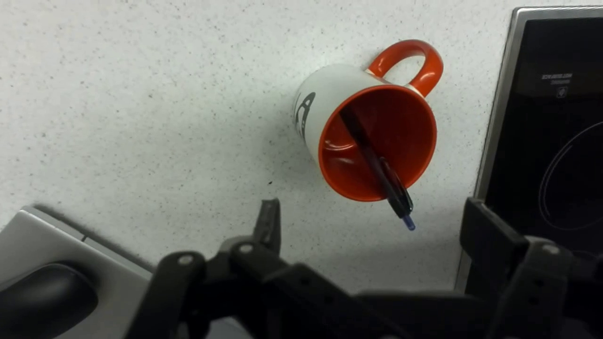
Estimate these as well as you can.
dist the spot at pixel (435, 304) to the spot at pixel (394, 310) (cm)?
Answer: The vector from the spot at pixel (435, 304) to the spot at pixel (394, 310) has a length of 1.2 centimetres.
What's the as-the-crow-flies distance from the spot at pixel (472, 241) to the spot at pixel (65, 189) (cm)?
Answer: distance from the spot at pixel (472, 241) to the spot at pixel (65, 189) is roughly 31.2 centimetres
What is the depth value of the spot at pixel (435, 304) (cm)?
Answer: From the look of it, the spot at pixel (435, 304) is 9.2 centimetres from the camera.
